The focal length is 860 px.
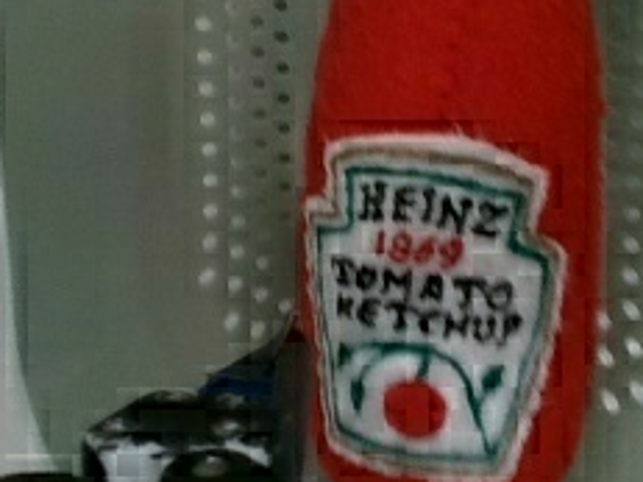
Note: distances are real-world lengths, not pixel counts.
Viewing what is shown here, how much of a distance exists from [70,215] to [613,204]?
0.398 feet

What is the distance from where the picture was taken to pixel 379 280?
6.32 inches

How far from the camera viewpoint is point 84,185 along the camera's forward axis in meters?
0.196

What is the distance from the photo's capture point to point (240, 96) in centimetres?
19.0

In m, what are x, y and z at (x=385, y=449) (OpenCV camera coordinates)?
(0.012, 0.040, 0.167)

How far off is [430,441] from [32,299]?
9.7cm

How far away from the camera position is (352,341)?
0.164 meters

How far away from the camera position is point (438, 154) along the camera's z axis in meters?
0.153

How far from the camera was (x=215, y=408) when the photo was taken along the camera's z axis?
126 millimetres

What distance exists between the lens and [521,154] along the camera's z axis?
15.3cm

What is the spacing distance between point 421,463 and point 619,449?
54 millimetres

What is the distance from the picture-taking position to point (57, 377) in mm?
201

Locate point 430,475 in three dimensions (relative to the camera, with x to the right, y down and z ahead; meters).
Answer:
(0.021, 0.045, 0.167)

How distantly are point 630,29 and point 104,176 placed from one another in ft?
0.393

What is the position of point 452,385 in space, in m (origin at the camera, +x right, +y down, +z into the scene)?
(0.025, 0.027, 0.163)

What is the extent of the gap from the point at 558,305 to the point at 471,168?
31 millimetres

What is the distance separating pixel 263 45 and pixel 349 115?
1.60 inches

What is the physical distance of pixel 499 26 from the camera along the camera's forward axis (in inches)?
5.90
